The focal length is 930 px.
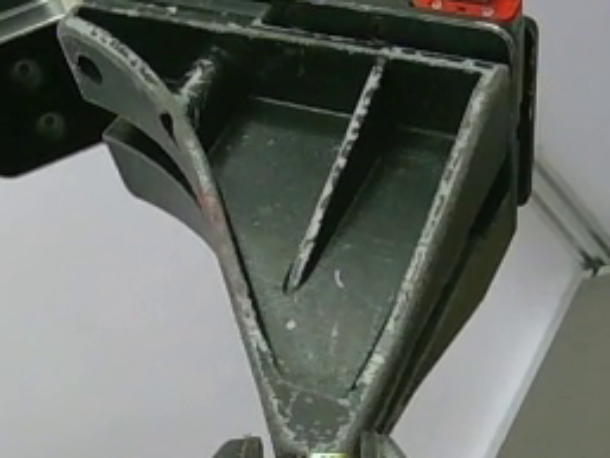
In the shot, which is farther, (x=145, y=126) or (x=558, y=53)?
(x=558, y=53)

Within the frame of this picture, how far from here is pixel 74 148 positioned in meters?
0.273

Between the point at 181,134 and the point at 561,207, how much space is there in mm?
821

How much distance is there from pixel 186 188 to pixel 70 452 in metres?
0.474

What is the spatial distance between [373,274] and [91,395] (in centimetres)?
53.8

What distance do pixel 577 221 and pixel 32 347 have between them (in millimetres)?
576

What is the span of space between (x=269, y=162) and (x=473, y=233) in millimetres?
43

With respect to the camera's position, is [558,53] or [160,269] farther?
[558,53]

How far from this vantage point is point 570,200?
0.958 meters

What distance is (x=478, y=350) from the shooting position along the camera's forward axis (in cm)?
87.6

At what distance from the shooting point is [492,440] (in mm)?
842

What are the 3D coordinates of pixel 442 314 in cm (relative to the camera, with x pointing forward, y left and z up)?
(17.4, -2.6, -1.6)

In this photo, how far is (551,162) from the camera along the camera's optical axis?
37.06 inches

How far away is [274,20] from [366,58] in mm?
24

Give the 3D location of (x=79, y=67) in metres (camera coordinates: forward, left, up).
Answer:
(0.217, 0.051, 0.036)

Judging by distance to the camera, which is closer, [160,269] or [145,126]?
[145,126]

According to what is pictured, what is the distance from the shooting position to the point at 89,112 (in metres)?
0.268

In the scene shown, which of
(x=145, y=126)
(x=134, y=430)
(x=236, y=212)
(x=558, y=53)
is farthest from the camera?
(x=558, y=53)

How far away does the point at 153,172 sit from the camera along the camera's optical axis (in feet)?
0.753

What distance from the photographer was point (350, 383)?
5.98 inches

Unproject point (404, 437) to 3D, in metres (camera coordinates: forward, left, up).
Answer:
(0.806, -0.088, -0.185)

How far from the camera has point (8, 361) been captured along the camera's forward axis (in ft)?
2.093

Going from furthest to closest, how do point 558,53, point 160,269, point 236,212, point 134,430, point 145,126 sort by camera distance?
point 558,53 → point 160,269 → point 134,430 → point 145,126 → point 236,212
